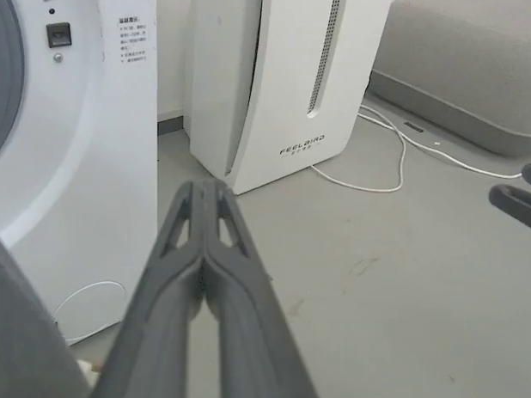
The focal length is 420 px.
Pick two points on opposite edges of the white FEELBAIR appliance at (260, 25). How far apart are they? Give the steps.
True size ≈ 38.9 cm
Edges: (195, 21), (380, 35)
Size in pixels = √((380 − 195)² + (35 − 21)²) = 186 px
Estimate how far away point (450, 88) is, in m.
1.182
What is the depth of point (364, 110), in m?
1.361
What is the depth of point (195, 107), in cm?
101.0
